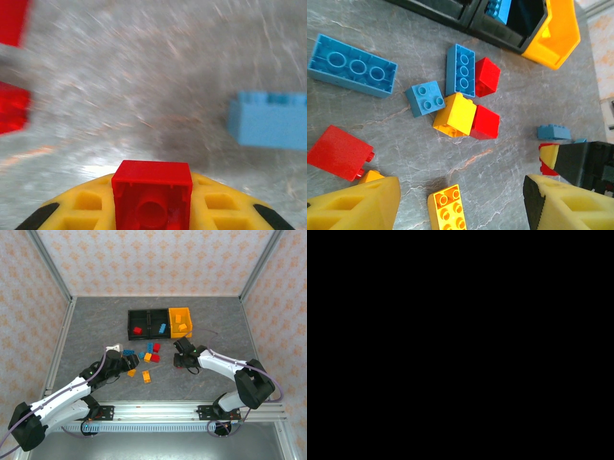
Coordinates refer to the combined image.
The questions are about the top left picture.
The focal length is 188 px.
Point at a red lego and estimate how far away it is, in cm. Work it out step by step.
Pixel: (151, 184)
Endpoints: (113, 194), (190, 194)
Size in pixels = 190 − 113 = 77 px
Actual size ≈ 2.9 cm
Distance = focal length × actual size ÷ size in pixels = 188 × 2.9 ÷ 77 = 7.1 cm
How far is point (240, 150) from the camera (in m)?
0.12
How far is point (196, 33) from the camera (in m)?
0.11
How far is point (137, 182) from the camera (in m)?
0.07
